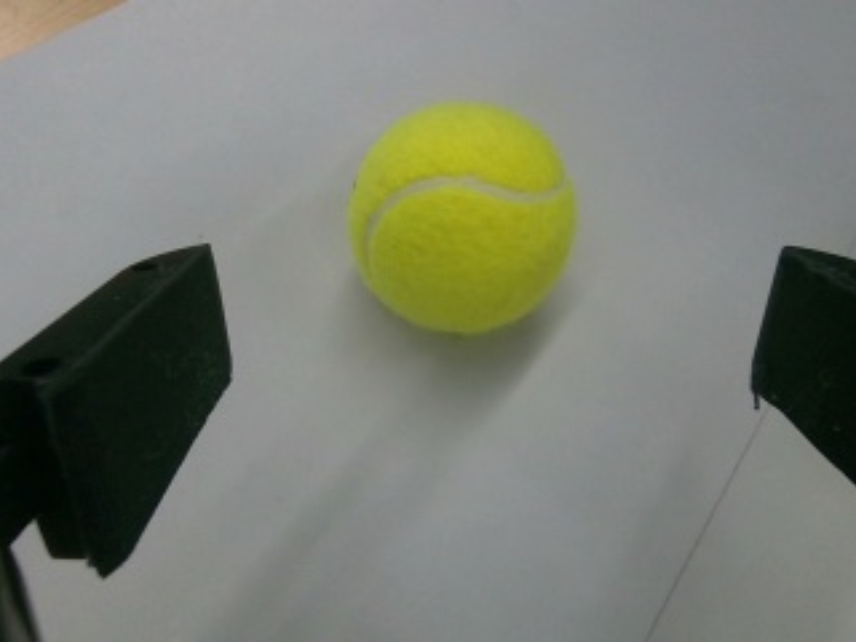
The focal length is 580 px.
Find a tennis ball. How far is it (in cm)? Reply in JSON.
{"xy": [461, 207], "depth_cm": 14.1}
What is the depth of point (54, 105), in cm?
21.5
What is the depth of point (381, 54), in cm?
25.2
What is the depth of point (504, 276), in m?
0.149
